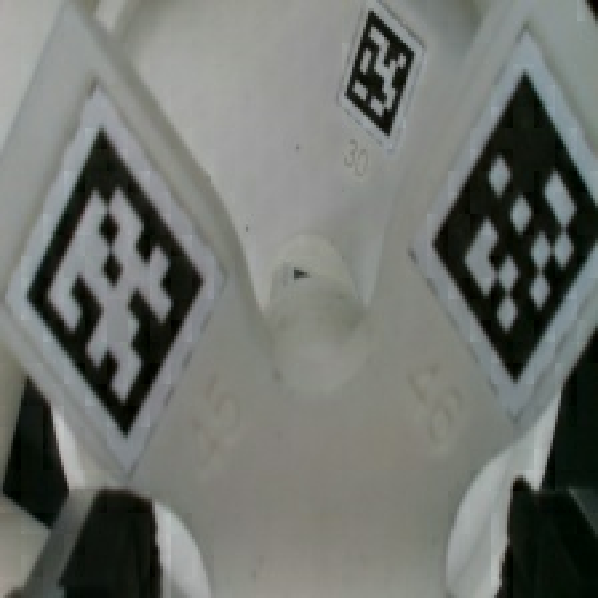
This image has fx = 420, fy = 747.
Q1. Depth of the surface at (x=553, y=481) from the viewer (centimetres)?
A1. It's roughly 19.2 cm from the lens.

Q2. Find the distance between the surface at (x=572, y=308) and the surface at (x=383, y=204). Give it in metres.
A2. roughly 0.109 m

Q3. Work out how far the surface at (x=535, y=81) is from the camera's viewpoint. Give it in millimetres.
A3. Roughly 63 mm from the viewpoint.

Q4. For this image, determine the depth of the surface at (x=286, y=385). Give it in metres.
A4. The camera is 0.067 m from the surface at (x=286, y=385).

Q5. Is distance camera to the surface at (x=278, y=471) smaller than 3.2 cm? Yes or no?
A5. no

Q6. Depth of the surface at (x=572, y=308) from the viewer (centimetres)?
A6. Roughly 6.7 cm from the viewpoint.

